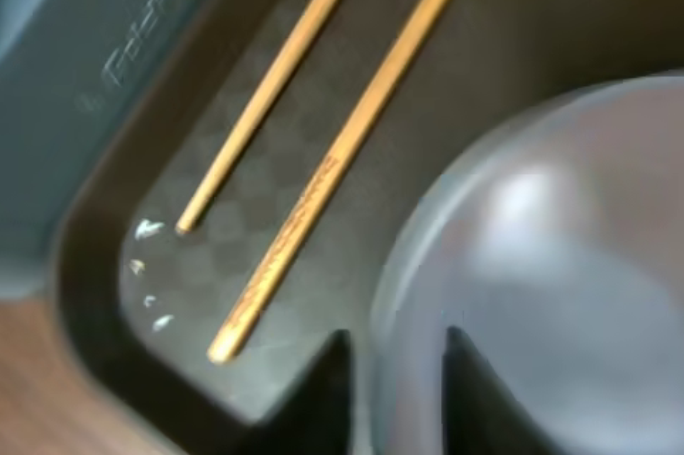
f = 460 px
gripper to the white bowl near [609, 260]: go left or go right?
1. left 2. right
2
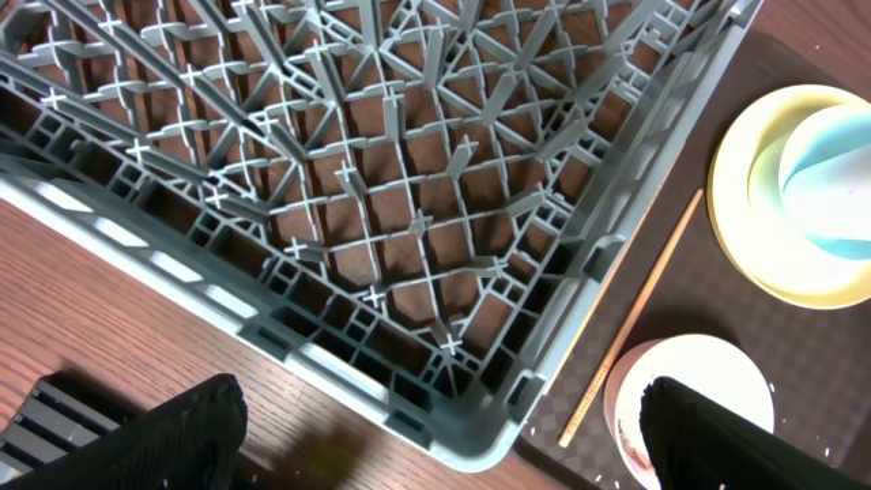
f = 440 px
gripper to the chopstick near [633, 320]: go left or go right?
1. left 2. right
2
